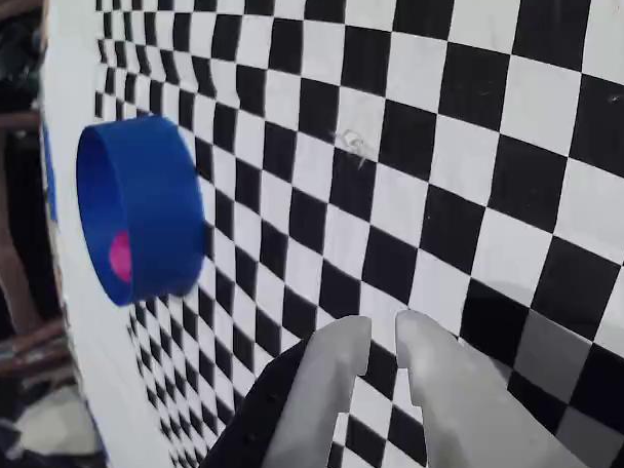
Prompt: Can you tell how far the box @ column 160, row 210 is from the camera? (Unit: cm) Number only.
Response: 25.3

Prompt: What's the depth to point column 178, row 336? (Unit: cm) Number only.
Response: 33.1

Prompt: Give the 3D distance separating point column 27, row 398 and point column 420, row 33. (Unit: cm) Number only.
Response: 144.8

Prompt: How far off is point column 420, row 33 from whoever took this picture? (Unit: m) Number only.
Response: 0.143

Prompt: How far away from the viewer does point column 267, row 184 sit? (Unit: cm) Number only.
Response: 21.5

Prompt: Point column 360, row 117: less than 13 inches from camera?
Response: yes

